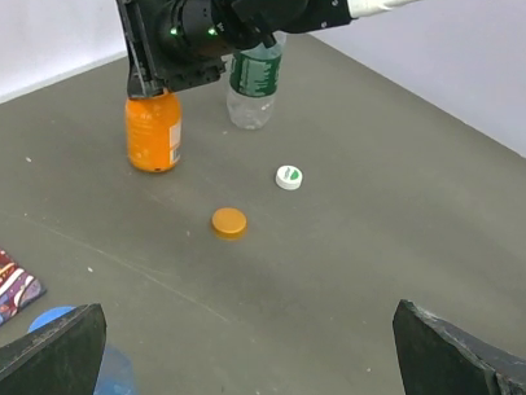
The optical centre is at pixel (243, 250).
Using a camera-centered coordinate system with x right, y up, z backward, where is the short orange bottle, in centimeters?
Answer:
(-10.0, 14.2, -55.0)
